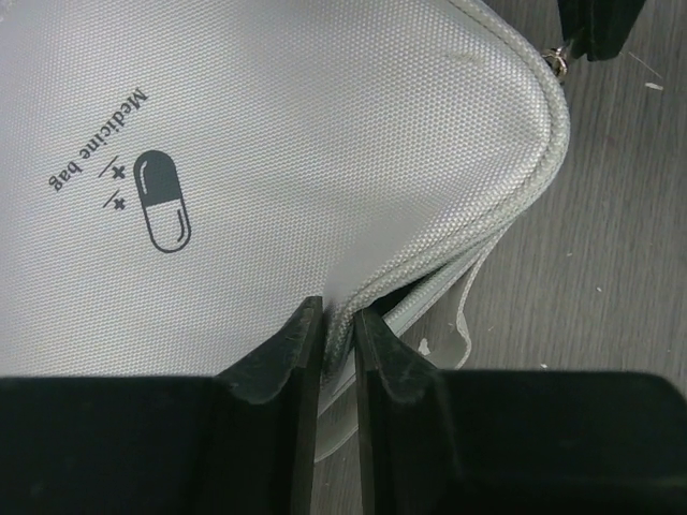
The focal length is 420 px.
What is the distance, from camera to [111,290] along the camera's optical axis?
0.581 ft

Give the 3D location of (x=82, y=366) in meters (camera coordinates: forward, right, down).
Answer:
(0.178, -0.112, 0.046)

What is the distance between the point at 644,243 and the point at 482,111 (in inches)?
5.71

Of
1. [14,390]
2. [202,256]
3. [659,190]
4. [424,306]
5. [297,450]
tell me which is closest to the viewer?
[14,390]

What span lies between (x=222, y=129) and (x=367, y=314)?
9.4cm

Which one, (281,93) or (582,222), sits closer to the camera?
(281,93)

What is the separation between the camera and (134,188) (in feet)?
0.568

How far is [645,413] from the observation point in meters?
0.033

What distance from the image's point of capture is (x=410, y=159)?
0.471 feet

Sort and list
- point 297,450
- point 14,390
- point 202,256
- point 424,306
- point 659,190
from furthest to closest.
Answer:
point 659,190 > point 202,256 > point 424,306 > point 297,450 > point 14,390

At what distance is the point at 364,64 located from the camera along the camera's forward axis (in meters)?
0.146

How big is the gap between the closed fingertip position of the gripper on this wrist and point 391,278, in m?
0.027

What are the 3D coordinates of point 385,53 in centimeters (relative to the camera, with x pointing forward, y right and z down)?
(14.3, 1.4, -7.1)

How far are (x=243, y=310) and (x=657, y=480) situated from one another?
14.9cm

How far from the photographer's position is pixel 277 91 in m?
0.157

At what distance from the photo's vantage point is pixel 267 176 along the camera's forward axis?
16.0 centimetres

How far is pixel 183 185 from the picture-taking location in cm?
16.8

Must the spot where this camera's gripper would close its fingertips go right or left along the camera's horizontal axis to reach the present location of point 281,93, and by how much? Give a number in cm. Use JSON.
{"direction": "left", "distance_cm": 2.1}

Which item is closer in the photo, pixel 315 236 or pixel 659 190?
pixel 315 236

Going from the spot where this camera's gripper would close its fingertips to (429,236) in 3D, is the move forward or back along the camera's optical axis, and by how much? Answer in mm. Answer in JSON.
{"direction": "back", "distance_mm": 20}

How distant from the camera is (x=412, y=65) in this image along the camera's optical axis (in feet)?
0.460

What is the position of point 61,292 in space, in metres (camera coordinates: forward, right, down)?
(0.181, -0.123, 0.014)

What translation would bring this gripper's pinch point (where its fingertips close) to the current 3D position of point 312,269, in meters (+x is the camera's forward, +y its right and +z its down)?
(0.008, -0.009, -0.013)

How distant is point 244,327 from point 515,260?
14.8cm

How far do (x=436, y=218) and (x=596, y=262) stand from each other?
0.451ft

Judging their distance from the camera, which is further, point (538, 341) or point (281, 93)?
point (538, 341)

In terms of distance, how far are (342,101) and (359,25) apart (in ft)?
0.086
